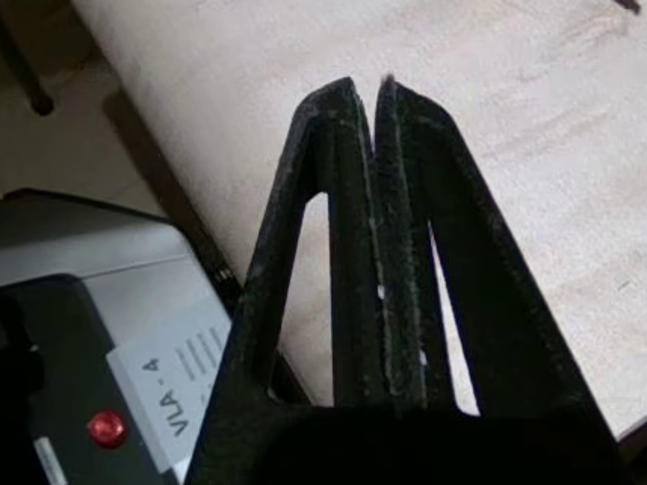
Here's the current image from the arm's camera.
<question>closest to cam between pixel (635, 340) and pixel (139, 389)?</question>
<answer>pixel (635, 340)</answer>
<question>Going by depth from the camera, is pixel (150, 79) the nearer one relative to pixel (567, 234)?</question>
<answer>no</answer>
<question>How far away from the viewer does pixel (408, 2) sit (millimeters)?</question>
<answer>approximately 268 mm</answer>
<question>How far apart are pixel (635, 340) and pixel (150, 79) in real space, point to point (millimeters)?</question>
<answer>approximately 151 mm</answer>
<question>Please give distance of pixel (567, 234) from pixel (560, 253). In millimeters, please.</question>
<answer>approximately 5 mm</answer>
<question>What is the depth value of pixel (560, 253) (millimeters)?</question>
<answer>approximately 243 mm</answer>
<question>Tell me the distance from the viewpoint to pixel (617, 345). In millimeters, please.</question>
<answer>approximately 235 mm</answer>
